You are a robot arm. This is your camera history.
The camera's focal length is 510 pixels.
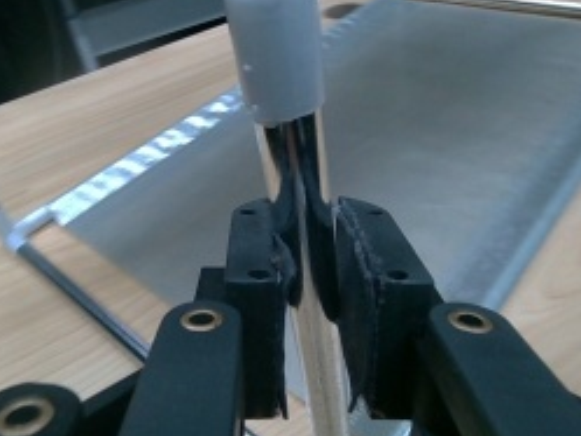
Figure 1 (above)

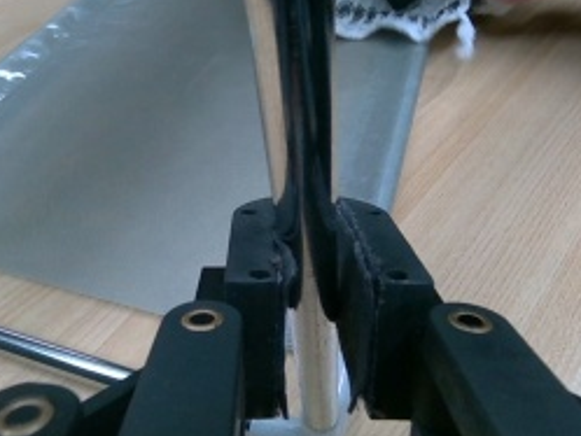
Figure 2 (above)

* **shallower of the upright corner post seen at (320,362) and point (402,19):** upright corner post seen at (320,362)
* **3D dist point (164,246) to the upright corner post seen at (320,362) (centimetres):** 13.0
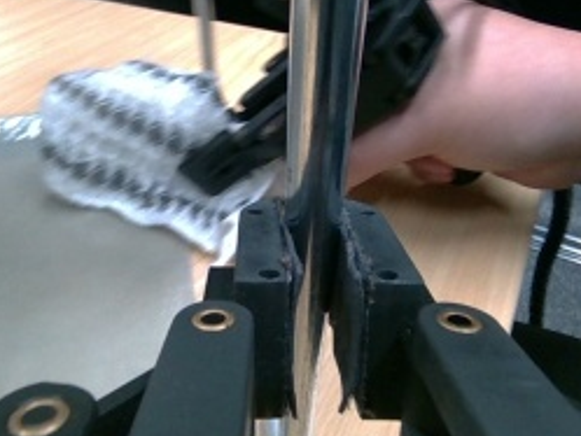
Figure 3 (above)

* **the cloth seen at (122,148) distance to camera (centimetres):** 25.7
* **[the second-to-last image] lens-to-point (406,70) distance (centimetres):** 30.2
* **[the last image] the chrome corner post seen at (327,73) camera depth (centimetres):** 7.6
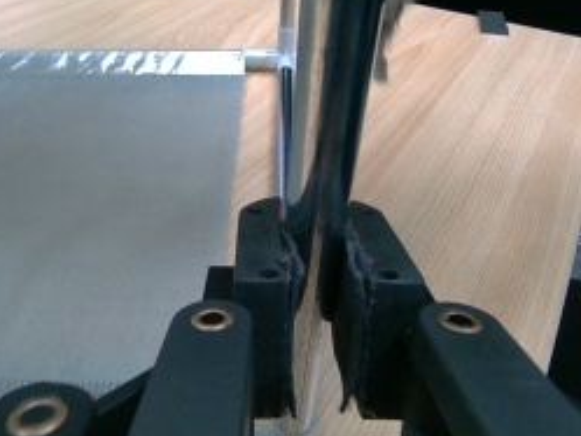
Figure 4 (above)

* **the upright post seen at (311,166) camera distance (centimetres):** 8.1
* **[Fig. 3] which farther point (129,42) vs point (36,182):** point (129,42)
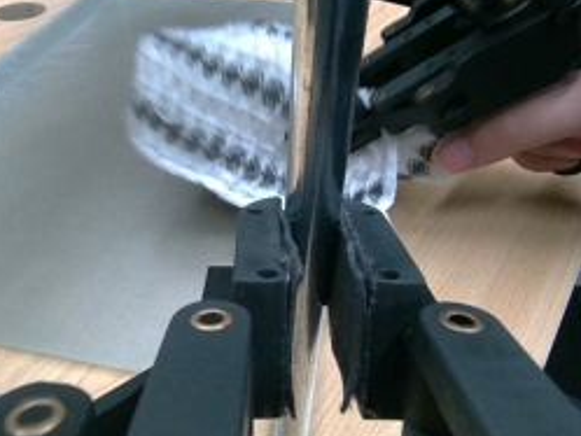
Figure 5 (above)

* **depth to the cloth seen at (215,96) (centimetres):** 23.1
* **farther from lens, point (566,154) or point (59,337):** point (566,154)
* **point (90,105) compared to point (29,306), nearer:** point (29,306)
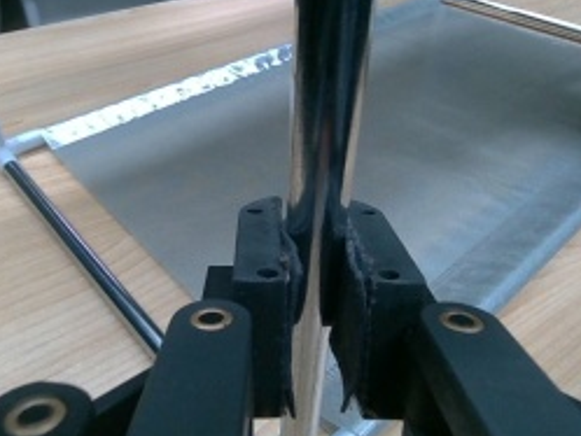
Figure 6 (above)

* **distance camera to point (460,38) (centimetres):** 48.3
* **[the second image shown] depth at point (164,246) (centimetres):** 22.1
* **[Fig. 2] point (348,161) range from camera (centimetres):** 25.0
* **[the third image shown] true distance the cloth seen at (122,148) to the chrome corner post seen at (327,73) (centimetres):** 20.4
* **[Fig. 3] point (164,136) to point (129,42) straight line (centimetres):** 25.1
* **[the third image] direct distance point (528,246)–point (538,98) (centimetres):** 8.5
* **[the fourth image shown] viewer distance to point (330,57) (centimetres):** 7.0
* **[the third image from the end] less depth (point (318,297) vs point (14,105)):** point (318,297)
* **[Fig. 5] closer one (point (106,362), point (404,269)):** point (404,269)
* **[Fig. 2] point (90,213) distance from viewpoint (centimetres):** 23.7
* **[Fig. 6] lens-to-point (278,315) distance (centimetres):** 7.9
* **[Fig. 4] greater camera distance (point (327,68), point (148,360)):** point (148,360)
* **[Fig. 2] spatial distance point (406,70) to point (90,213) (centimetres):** 19.6
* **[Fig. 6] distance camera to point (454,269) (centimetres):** 25.0
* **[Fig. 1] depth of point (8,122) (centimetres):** 45.2
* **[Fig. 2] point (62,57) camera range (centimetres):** 34.0
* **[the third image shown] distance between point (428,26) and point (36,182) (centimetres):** 22.9
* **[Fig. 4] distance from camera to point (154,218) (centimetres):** 23.0
